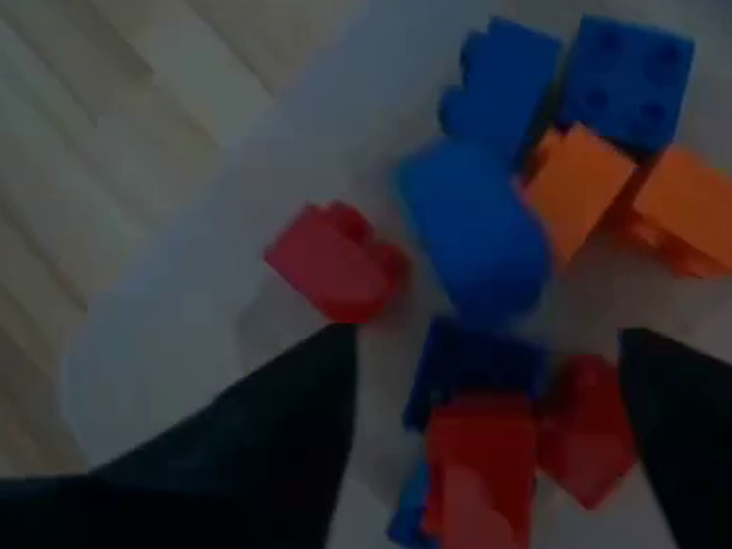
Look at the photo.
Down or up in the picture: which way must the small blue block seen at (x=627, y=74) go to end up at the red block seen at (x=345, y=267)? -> Down
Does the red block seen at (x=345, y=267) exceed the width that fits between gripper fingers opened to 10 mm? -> Yes
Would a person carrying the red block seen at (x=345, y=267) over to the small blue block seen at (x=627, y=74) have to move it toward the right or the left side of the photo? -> Right
